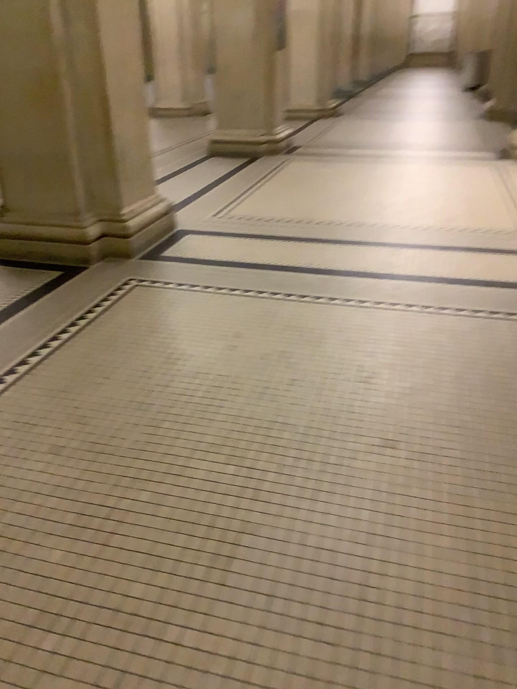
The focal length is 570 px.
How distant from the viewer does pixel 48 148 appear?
3.48m

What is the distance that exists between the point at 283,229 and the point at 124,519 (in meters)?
2.84

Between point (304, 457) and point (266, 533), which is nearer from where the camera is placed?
point (266, 533)

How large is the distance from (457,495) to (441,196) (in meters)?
3.55

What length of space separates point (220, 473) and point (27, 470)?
62 centimetres

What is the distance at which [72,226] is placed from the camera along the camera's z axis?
11.9 feet

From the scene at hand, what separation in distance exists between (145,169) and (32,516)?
8.53 feet

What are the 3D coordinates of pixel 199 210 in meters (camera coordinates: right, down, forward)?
(-0.46, -1.01, 4.52)

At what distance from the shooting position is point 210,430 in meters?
1.99

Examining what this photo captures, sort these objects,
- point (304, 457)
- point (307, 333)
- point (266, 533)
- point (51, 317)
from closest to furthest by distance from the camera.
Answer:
point (266, 533)
point (304, 457)
point (307, 333)
point (51, 317)

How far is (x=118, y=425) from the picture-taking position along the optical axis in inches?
80.0

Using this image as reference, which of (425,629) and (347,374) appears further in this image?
(347,374)

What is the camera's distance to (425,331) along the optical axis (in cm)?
262

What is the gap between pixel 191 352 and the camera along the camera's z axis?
98.5 inches

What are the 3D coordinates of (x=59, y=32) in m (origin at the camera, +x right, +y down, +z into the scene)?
(-1.09, -1.67, 3.13)

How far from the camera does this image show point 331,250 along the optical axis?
144 inches

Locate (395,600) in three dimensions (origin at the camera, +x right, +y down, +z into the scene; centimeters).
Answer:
(33, 63, 136)

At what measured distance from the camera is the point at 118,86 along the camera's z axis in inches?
133

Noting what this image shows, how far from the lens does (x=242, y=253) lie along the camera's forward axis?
3662 millimetres

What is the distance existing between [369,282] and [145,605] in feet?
7.29

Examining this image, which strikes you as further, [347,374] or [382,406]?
[347,374]

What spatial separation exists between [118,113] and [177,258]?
36.6 inches

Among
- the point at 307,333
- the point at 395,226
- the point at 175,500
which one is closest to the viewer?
the point at 175,500
